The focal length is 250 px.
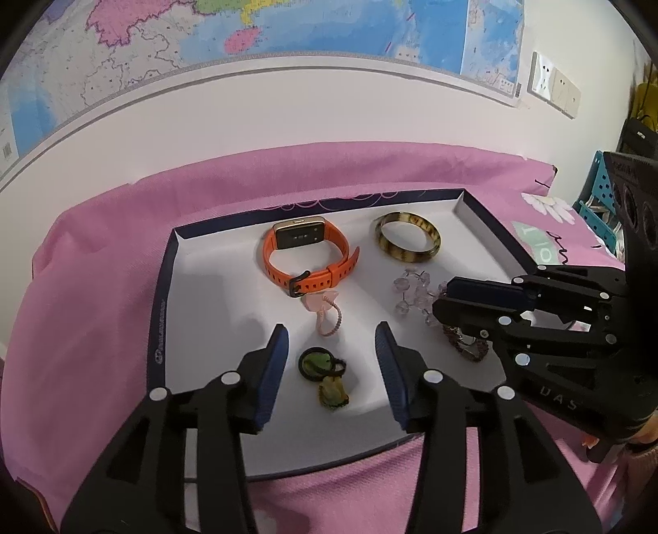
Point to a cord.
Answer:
(323, 308)

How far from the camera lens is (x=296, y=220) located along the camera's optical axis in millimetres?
198

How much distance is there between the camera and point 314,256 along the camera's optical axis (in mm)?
205

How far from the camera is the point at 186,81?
17.6 cm

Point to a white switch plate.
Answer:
(552, 86)

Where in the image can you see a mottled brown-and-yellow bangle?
(406, 242)

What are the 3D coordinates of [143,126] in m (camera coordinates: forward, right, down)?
(0.190, -0.206, -0.153)

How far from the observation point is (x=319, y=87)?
0.748 feet

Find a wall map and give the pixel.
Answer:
(287, 29)

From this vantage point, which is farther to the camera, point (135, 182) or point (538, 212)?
point (538, 212)

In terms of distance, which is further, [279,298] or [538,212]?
[538,212]

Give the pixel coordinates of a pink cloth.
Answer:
(82, 263)

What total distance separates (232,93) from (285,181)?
0.120 meters

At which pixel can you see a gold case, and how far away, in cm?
(300, 234), 20.3 cm

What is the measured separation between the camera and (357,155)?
0.926 feet

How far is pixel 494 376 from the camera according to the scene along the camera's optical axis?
13.8 centimetres

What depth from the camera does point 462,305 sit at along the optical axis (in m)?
0.128

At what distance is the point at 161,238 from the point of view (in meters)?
0.216

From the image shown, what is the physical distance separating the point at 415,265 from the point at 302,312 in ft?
0.333

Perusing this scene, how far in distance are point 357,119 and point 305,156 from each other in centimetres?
8.1

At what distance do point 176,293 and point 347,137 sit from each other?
253 millimetres

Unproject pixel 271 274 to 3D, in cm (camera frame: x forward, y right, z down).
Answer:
(17.7, -4.2, 0.7)
